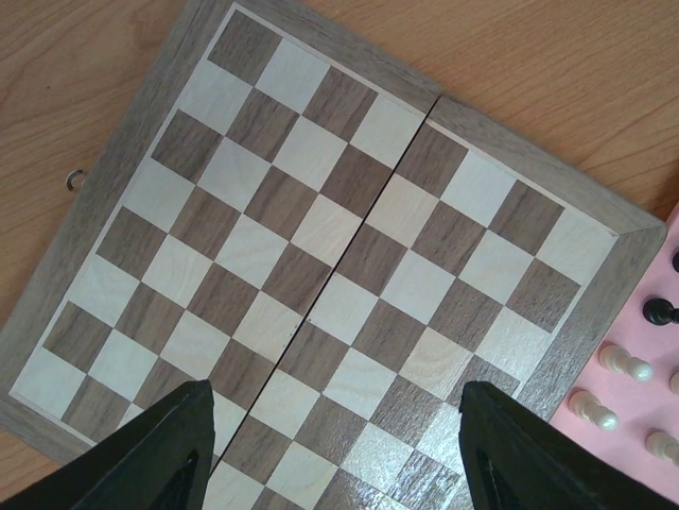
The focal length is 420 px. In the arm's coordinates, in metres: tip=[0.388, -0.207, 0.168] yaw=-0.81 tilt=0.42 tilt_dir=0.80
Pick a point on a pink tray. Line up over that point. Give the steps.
Pink tray: pixel (644, 406)
Spot straight below the gripper: (343, 318)
Gap right in the picture ≈ 0.179 m
Gap up in the picture ≈ -0.056 m
Picture right, in the arm's axes = (cos(yaw), sin(yaw)) = (cos(-0.81), sin(-0.81)) = (0.689, -0.724)
Picture up, in the arm's axes = (-sin(yaw), cos(yaw)) = (0.724, 0.689)
Move = gap right * picture right + gap up * picture up = 0.179 * (0.689, -0.724) + (-0.056) * (0.724, 0.689) = (0.083, -0.168) m
New position = tip + move = (0.388, -0.207) + (0.083, -0.168) = (0.471, -0.375) m
Distance to move = sqrt(0.083^2 + (-0.168)^2) = 0.187 m
Lined up before moving (within 0.02 m)? 0.187 >= 0.02, so no
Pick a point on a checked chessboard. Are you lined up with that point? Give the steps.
Checked chessboard: pixel (326, 241)
Spot straight below the gripper: (343, 318)
Gap right in the picture ≈ -0.009 m
Gap up in the picture ≈ 0.041 m
Picture right, in the arm's axes = (cos(yaw), sin(yaw)) = (cos(-0.81), sin(-0.81)) = (0.689, -0.724)
Picture up, in the arm's axes = (-sin(yaw), cos(yaw)) = (0.724, 0.689)
Move = gap right * picture right + gap up * picture up = -0.009 * (0.689, -0.724) + 0.041 * (0.724, 0.689) = (0.023, 0.035) m
New position = tip + move = (0.388, -0.207) + (0.023, 0.035) = (0.411, -0.172) m
Distance to move = sqrt(0.023^2 + 0.035^2) = 0.042 m
Lined up (within 0.02 m)? 0.042 >= 0.02, so no
